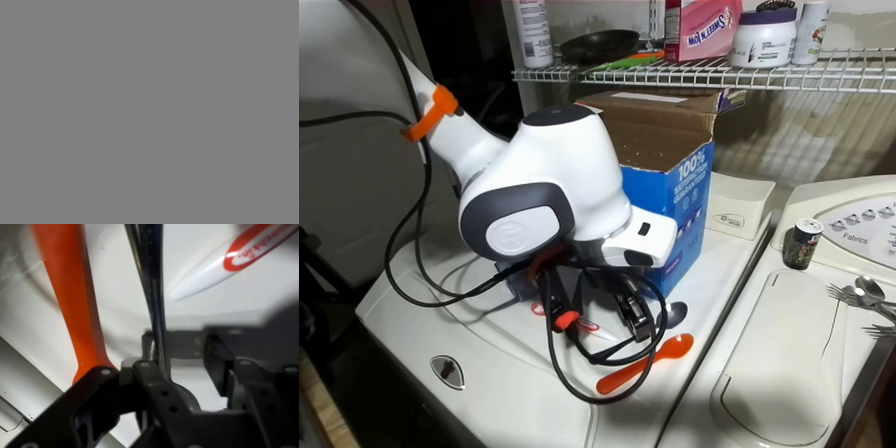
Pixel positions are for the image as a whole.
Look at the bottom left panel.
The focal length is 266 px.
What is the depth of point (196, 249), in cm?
14.0
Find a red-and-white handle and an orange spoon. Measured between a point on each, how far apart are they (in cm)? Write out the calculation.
Red-and-white handle: at (261, 246), depth ~ 12.5 cm
Orange spoon: at (67, 277), depth ~ 14.6 cm
Offset in the image plane ~ 9.7 cm
Depth offset = 14.6 - 12.5 = 2.1 cm
Distance = sqrt(offset in the image plane**2 + depth offset**2) = sqrt(9.7**2 + 2.1**2) = 9.9 cm
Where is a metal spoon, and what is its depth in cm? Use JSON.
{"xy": [147, 245], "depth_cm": 13.6}
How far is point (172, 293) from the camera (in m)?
0.154
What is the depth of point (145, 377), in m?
0.114
